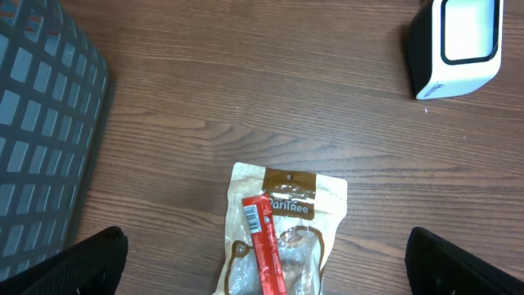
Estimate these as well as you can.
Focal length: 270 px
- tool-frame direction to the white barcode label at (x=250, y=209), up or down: down
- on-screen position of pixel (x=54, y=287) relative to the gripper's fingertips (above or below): below
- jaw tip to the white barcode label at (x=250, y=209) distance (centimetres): 23.6
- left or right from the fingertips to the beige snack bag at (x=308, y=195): right
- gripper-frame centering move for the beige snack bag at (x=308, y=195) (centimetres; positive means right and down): 5.9, 13.5
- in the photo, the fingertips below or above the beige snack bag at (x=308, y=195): below
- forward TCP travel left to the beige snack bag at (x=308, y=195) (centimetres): 21.4
